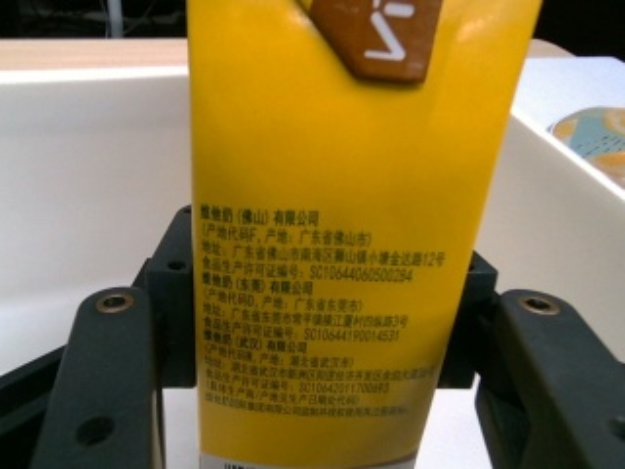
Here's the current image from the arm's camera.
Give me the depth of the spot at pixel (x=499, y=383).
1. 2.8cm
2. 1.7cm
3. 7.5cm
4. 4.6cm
3
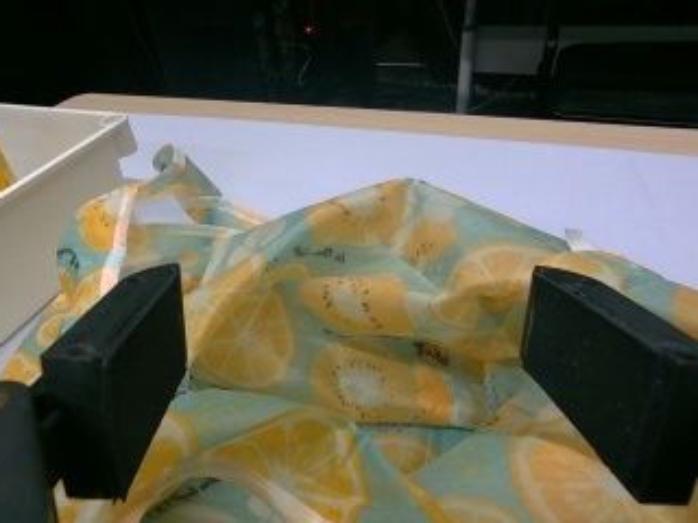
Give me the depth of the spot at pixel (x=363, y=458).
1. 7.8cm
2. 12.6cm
2
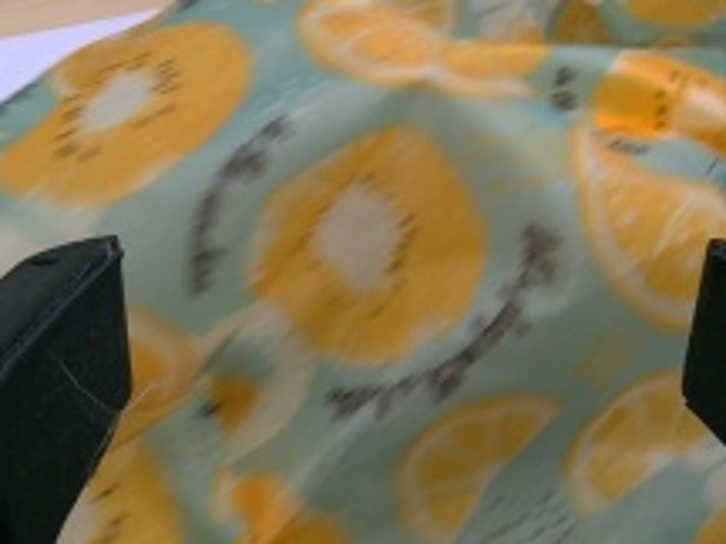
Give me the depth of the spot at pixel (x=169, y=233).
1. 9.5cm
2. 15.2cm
2
